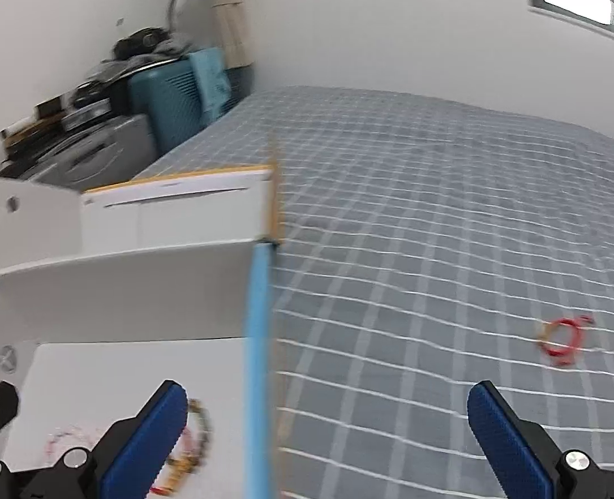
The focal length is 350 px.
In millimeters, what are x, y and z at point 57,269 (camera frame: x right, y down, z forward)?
(-251, 12, 284)

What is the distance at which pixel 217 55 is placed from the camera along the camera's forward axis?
103.9 centimetres

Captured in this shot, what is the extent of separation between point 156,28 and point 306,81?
57.4 centimetres

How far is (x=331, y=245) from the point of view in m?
0.491

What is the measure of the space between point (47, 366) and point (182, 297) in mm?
220

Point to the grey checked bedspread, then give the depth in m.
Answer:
(434, 260), 0.447 m

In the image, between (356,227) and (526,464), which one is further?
(356,227)

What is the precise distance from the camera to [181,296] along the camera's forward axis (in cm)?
31.3

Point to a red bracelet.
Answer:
(562, 339)

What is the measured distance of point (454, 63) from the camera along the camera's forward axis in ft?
3.115

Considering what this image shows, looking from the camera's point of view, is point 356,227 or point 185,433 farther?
point 356,227

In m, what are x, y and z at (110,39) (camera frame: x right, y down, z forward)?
(-0.663, -0.723, 0.877)

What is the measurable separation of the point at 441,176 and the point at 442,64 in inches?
22.24

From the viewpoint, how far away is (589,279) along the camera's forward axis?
39.6cm

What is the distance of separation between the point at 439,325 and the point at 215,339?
0.786 ft

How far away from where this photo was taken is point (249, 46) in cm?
111.5

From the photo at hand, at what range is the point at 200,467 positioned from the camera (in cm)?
23.8

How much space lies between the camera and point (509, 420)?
74mm

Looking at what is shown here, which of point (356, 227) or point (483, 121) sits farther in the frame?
point (483, 121)
